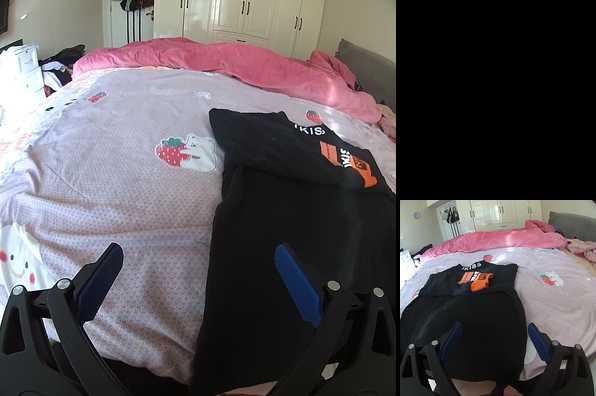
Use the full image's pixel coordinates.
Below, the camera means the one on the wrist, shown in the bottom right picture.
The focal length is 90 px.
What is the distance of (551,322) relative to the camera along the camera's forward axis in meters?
0.167

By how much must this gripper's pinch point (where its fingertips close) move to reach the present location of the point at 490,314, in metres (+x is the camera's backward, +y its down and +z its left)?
(-0.070, -0.003, 0.014)

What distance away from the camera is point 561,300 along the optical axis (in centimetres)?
21.0

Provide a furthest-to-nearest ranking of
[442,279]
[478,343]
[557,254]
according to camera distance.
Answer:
[557,254] > [442,279] > [478,343]

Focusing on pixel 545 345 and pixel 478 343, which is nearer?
pixel 545 345

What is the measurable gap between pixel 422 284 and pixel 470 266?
0.292m

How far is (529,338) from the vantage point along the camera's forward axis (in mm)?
156

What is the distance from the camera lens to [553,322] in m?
0.165

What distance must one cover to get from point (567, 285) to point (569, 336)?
0.643 feet

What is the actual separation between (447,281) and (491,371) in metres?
0.321

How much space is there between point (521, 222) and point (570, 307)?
2828 millimetres

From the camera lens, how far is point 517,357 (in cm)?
13.4

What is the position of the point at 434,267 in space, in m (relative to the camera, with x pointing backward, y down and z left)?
(-0.490, -0.210, 0.425)

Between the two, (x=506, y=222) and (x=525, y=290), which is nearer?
(x=525, y=290)

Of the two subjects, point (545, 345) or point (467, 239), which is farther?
point (467, 239)

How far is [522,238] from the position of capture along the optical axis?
1.570ft

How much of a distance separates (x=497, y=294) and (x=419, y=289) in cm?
42.2

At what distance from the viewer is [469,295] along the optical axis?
0.259 metres

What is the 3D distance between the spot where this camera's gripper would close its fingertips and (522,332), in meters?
0.062

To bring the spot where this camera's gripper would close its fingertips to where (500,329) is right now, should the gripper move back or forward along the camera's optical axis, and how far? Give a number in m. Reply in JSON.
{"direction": "forward", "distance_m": 0.043}

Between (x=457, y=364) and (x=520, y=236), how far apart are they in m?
0.656

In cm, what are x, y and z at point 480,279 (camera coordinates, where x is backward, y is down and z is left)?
(-28.9, -6.0, 5.5)

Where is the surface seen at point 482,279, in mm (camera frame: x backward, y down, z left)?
(-281, -56, 47)

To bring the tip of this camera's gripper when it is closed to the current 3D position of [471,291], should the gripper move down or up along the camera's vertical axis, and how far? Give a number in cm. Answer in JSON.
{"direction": "up", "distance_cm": 5.6}

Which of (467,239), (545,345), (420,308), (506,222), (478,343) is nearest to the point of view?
(545,345)

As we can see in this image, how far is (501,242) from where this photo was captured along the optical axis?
1.624 ft

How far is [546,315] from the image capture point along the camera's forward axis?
0.583 ft
